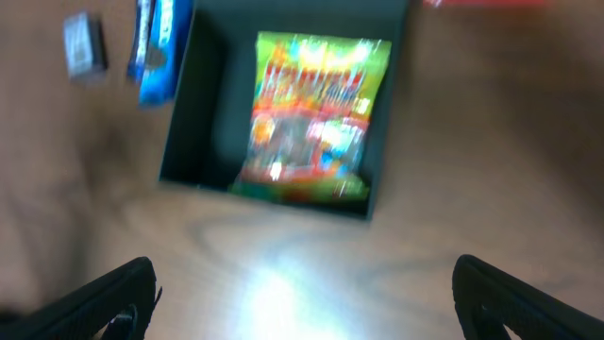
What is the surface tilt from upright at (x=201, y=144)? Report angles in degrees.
2 degrees.

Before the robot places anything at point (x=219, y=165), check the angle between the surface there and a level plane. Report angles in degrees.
1 degree.

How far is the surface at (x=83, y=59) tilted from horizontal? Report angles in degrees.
0 degrees.

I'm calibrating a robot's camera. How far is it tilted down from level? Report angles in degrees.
77 degrees.

